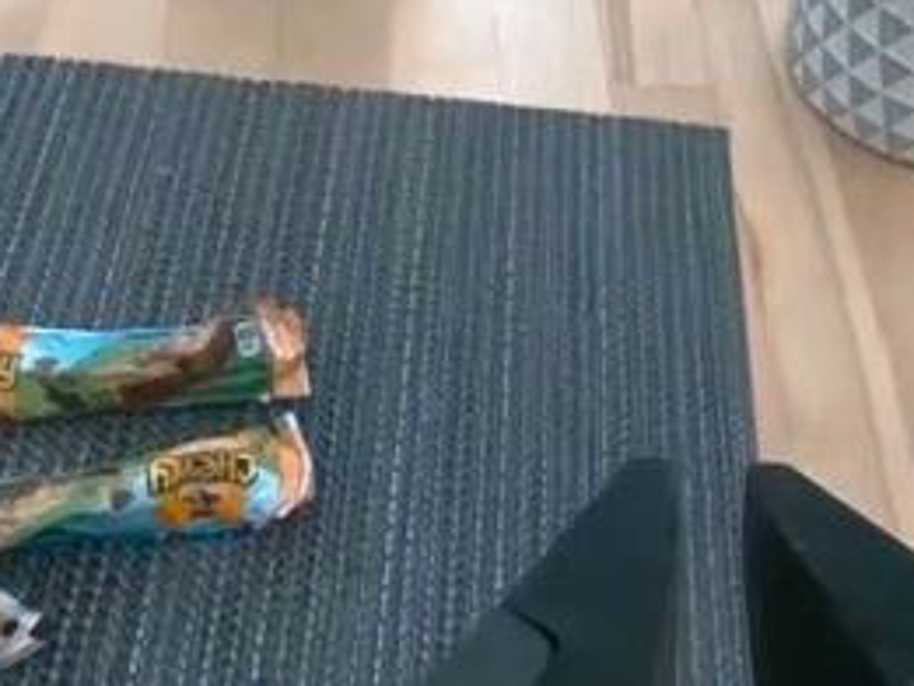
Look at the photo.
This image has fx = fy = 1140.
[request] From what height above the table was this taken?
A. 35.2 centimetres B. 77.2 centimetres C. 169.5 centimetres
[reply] A. 35.2 centimetres
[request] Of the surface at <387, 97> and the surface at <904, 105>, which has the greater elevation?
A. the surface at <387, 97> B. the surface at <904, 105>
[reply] B. the surface at <904, 105>
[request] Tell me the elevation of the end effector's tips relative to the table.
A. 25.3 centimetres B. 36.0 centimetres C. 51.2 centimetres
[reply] A. 25.3 centimetres
